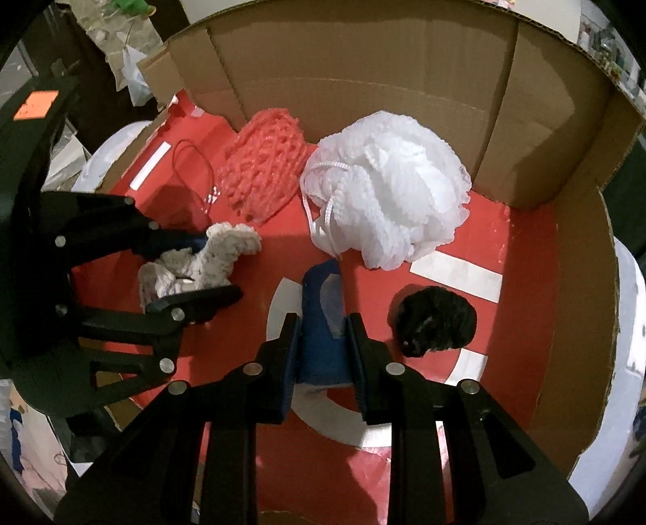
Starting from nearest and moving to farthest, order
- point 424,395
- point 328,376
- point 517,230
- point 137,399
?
point 424,395 < point 328,376 < point 137,399 < point 517,230

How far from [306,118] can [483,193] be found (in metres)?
0.153

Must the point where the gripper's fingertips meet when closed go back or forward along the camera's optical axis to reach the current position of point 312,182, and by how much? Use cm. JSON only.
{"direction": "forward", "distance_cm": 2.0}

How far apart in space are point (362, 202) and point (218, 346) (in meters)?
0.122

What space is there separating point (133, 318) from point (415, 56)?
0.199 m

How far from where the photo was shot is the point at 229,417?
0.054 metres

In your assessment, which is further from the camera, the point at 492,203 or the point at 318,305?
the point at 492,203

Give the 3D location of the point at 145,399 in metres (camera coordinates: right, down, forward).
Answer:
(-0.123, 0.099, 0.121)

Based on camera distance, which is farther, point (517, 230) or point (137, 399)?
point (517, 230)

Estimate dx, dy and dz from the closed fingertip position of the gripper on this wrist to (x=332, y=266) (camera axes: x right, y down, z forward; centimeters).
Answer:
(0.5, -3.2, 0.8)

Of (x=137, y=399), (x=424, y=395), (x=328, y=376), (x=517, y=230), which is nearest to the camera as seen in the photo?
(x=424, y=395)

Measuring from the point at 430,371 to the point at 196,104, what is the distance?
316mm

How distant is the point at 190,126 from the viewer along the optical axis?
0.688 feet

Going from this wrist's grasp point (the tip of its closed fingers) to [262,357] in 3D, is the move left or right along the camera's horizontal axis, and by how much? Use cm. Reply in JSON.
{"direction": "left", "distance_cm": 2.3}

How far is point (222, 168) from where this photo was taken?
0.150 metres

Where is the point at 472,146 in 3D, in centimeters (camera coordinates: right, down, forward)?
(10.1, -7.4, 13.2)

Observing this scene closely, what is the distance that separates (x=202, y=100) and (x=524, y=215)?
315mm

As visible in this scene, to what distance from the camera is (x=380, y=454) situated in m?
0.103

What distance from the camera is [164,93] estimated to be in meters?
0.172

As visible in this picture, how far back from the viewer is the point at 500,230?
14.7 cm

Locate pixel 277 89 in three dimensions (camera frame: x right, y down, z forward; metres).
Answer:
(-0.035, -0.134, 0.165)

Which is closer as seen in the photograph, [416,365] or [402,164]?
[402,164]

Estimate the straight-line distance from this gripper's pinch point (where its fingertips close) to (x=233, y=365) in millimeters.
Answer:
62

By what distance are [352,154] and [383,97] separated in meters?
0.060

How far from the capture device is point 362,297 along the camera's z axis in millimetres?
145

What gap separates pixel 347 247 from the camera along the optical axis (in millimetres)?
137

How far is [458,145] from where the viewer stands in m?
0.138
